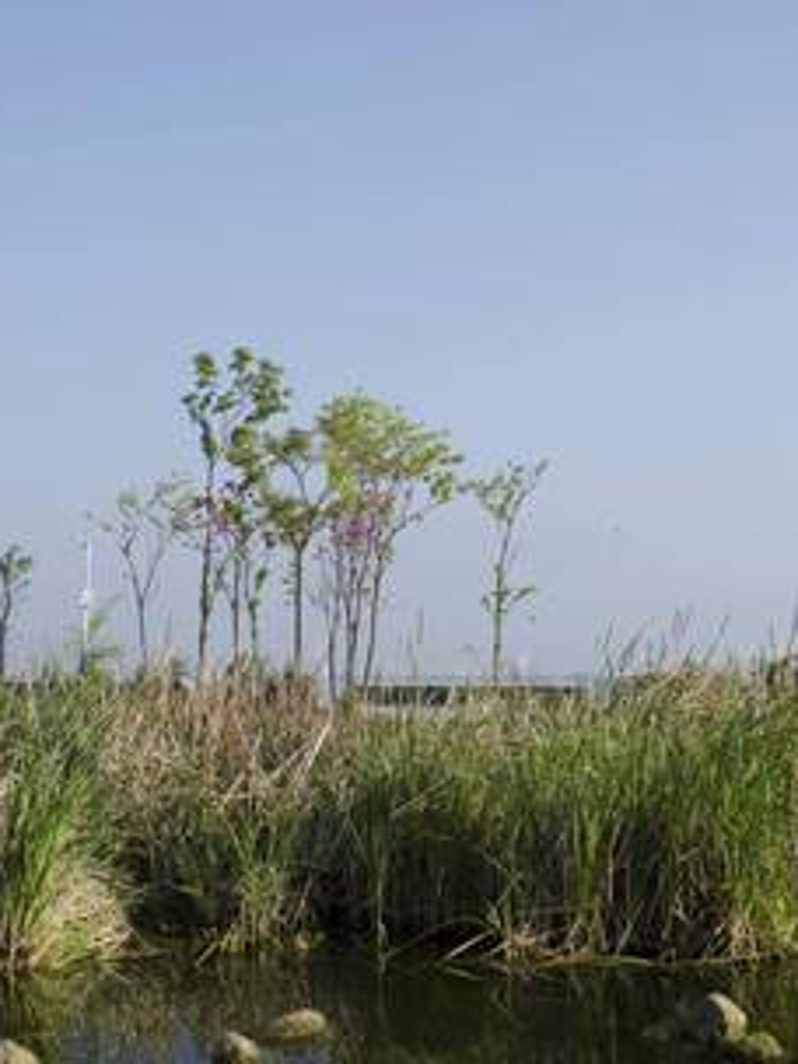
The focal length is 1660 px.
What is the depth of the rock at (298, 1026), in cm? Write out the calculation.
Edges: (266, 1032), (329, 1020)
Real span ≈ 27.2 cm
Apparent span = √((329 − 266)² + (1032 − 1020)²) = 64 px
Distance = focal length × real span / apparent span = 1660 × 27.2 / 64 = 705.5 cm
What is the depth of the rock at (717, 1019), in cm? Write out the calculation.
Edges: (685, 1016), (748, 1016)
Real span ≈ 26.3 cm
Apparent span = 748 − 685 = 63 px
Distance = focal length × real span / apparent span = 1660 × 26.3 / 63 = 693.0 cm
